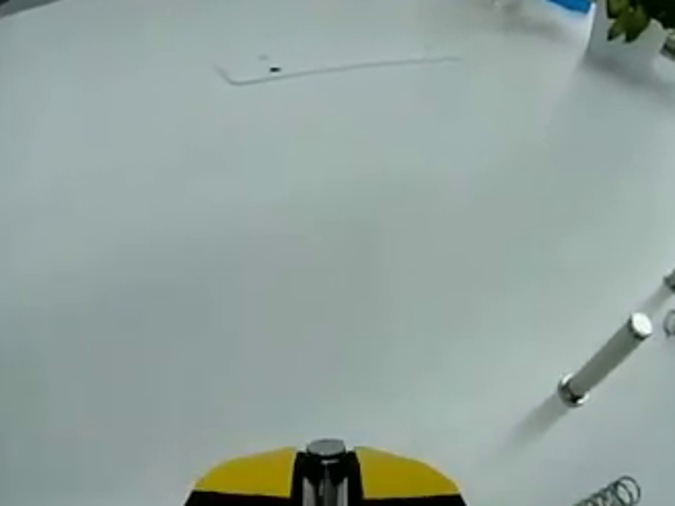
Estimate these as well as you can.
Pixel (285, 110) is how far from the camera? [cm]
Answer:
Somewhere near 33.7 cm.
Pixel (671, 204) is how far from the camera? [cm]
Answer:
Somewhere near 32.4 cm.
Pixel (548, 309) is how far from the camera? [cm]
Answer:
Somewhere near 22.0 cm.
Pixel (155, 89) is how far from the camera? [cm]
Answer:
Somewhere near 34.9 cm.
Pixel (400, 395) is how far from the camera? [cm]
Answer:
Somewhere near 17.9 cm.
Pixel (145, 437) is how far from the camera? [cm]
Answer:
Somewhere near 15.1 cm.
